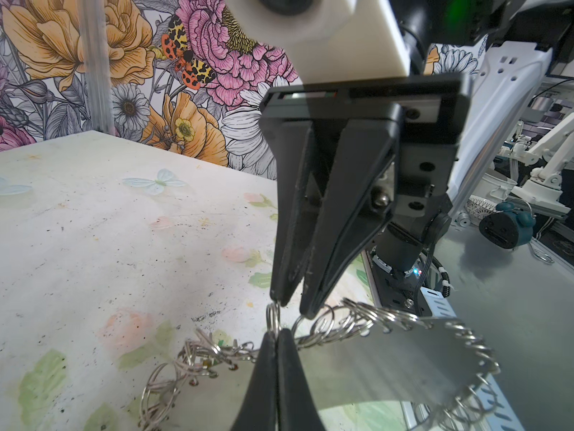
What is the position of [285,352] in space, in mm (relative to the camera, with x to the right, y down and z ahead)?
(-1, 42, 81)

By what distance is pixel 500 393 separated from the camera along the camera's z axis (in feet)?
0.945

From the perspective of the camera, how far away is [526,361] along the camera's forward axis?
1.111 ft

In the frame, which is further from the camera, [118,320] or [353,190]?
[118,320]

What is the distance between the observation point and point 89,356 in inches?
8.31

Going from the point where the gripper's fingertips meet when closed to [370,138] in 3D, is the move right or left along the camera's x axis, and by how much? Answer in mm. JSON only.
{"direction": "right", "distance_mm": 38}

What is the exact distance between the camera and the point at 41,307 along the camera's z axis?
234mm

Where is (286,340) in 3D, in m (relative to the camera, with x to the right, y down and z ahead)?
(-0.001, 0.041, 0.086)

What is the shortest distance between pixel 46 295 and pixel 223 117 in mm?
533

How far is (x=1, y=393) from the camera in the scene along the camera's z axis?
17.7cm

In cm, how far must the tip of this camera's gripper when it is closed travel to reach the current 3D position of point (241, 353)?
2.6

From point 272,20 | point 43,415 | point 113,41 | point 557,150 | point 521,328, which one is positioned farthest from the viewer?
point 557,150

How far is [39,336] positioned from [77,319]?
0.090 feet

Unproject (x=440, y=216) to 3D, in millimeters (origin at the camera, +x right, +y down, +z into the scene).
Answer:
(215, 0, 346)

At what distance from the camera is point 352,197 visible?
3.85 inches

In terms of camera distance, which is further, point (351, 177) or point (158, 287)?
point (158, 287)

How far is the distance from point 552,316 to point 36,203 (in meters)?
0.855

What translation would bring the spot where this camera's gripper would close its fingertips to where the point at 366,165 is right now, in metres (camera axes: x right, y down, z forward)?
(0.036, -0.066, 0.002)

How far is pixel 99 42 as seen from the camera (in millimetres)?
587

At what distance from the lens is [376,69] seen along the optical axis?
0.342ft

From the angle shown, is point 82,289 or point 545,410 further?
point 545,410

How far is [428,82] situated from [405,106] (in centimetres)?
1.1

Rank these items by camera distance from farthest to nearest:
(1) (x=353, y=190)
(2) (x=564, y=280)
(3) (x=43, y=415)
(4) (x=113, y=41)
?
(4) (x=113, y=41) > (2) (x=564, y=280) > (3) (x=43, y=415) > (1) (x=353, y=190)

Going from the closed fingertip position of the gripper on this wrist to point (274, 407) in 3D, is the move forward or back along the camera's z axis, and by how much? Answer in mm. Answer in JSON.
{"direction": "back", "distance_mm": 32}

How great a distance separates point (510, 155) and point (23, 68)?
1511 mm

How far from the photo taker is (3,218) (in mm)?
311

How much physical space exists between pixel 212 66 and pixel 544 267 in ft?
3.013
